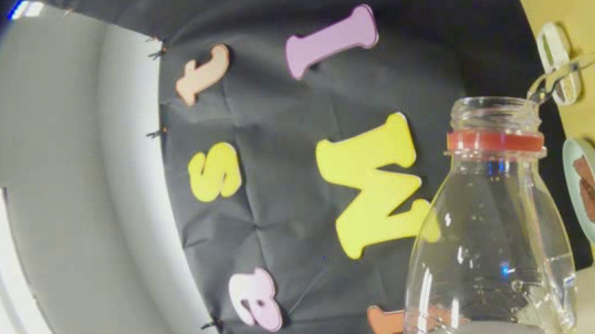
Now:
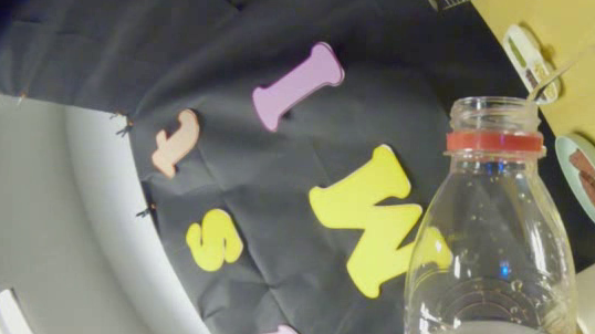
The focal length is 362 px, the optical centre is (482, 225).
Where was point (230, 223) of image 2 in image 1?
[234, 159]
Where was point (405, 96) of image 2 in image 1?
[431, 70]
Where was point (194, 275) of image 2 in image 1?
[186, 203]
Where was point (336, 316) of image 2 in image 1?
[314, 269]
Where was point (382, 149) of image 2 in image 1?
[396, 116]
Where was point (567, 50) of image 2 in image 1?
[594, 56]
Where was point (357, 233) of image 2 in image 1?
[354, 193]
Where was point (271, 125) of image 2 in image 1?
[297, 73]
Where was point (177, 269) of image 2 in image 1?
[172, 194]
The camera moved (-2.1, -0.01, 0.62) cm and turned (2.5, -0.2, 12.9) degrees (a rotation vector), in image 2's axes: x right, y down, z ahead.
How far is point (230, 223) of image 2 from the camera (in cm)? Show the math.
In image 1: (234, 159)
Lens distortion: too large to triangulate
Estimated depth ≈ 96.2 cm
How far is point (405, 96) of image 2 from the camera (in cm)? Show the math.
In image 1: (431, 70)
Lens distortion: too large to triangulate
Estimated depth ≈ 81.1 cm
